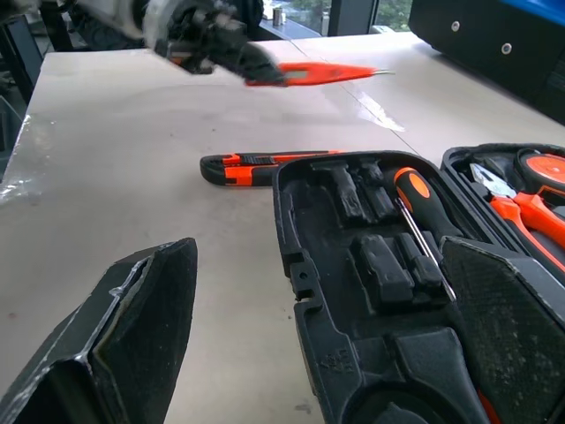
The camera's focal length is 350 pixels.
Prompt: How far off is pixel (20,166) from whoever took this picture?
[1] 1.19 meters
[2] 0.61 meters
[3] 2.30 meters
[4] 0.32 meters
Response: [4]

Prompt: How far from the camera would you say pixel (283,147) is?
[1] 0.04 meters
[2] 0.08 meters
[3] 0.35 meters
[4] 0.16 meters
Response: [3]

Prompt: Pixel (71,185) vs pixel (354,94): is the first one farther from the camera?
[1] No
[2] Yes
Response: [1]

